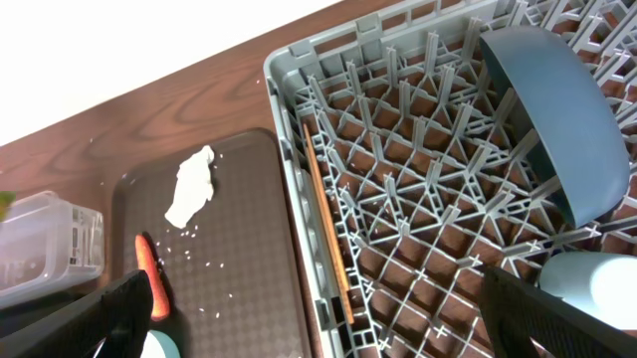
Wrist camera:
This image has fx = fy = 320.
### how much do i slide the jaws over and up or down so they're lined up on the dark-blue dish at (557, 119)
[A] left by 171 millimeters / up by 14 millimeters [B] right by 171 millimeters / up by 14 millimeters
[B]

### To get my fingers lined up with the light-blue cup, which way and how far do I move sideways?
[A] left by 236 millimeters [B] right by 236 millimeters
[B]

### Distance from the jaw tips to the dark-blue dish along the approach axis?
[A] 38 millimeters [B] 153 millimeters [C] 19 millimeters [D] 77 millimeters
[B]

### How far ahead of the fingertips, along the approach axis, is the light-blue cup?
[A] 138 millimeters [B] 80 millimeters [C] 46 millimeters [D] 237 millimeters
[A]

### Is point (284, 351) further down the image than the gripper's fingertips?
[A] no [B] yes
[B]

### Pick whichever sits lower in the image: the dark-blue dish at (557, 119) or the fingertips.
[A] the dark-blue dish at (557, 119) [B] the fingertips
[B]

